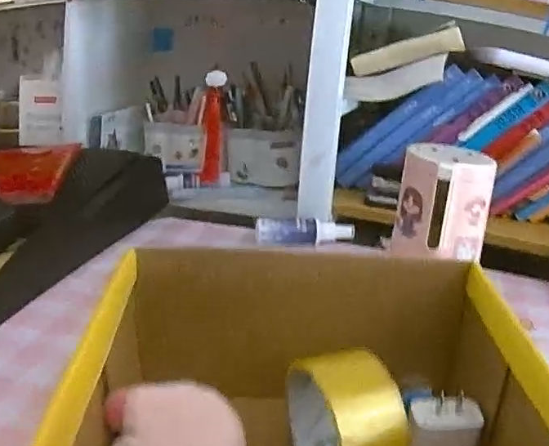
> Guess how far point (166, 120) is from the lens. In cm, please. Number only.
101.3
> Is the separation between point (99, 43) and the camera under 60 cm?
No.
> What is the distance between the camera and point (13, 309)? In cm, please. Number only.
60.0
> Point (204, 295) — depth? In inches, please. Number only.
16.7
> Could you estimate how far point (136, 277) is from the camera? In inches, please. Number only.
16.3
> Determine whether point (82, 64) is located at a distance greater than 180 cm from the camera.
No.
